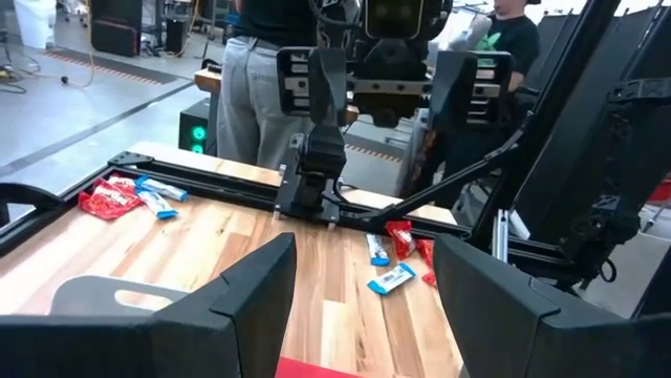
farther item, the person at <257, 84> vs pixel <251, 266>: The person at <257, 84>
pixel <379, 222> to the person at <257, 84> straight line: 495 millimeters
more distant: pixel <379, 222> or pixel <187, 249>: Pixel <379, 222>
pixel <182, 128> camera distance: 2154 millimeters
nearer to lens (pixel <42, 105> / pixel <103, 216>): Pixel <103, 216>
pixel <87, 116> z distance from camera: 2945 millimeters
line length pixel <187, 249> to pixel <87, 116>: 3214 millimeters
